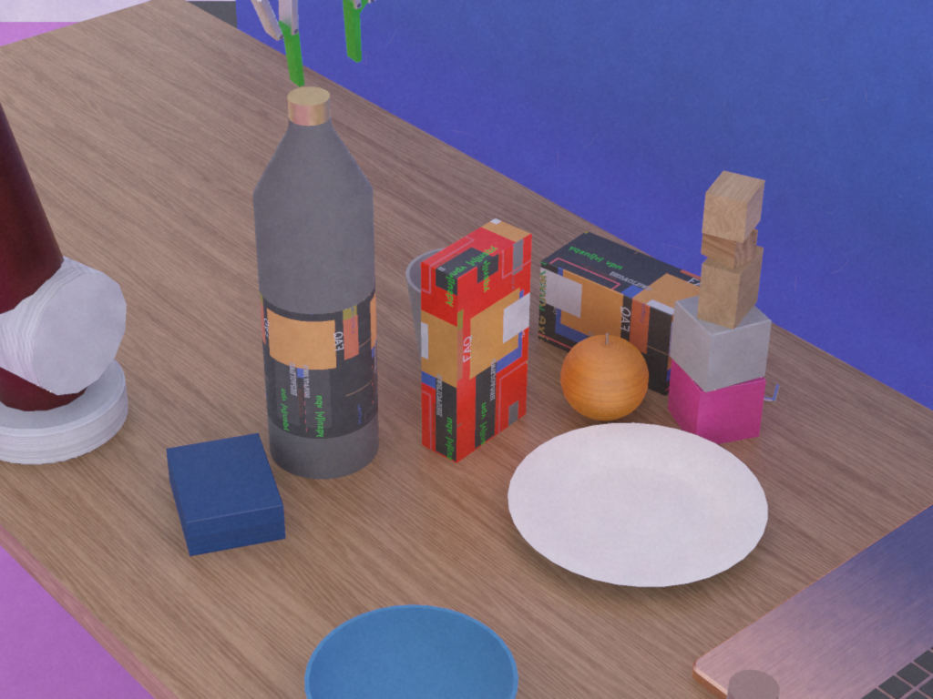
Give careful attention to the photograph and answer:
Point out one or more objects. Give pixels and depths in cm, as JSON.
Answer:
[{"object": "block", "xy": [719, 347], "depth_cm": 140.2}, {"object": "box", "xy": [475, 339], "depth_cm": 138.9}]

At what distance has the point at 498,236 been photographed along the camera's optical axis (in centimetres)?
139.2

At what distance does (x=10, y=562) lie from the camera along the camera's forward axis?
2310 millimetres

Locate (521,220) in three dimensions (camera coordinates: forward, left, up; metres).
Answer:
(1.756, -0.054, 0.125)

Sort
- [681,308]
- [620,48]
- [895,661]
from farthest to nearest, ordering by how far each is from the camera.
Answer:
[620,48] > [681,308] > [895,661]

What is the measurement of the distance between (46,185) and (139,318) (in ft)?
0.895

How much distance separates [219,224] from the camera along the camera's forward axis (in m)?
1.745

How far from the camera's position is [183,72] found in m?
2.022

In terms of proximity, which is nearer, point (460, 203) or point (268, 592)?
point (268, 592)

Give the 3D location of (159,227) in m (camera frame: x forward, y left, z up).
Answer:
(1.739, 0.295, 0.117)

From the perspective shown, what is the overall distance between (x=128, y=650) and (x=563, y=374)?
1.384ft

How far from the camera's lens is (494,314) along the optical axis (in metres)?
1.397

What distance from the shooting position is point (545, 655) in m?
1.259

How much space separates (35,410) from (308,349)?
9.55 inches

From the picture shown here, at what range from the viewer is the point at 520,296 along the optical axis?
55.79 inches

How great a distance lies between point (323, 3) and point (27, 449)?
0.887 meters

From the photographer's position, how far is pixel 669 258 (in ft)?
6.023

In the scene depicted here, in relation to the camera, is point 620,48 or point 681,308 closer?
point 681,308
